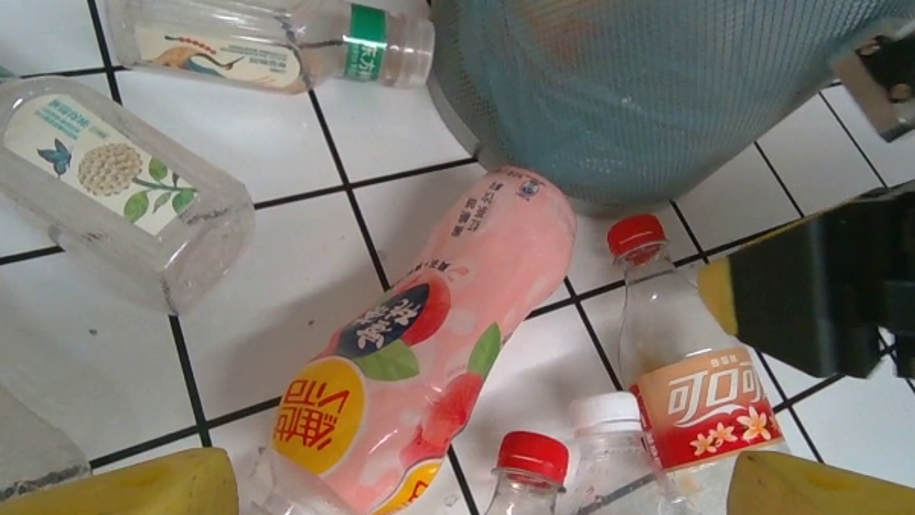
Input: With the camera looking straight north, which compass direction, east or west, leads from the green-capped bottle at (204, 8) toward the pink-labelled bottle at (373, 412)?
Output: east
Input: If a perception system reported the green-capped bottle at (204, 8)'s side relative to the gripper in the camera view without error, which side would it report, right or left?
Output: left
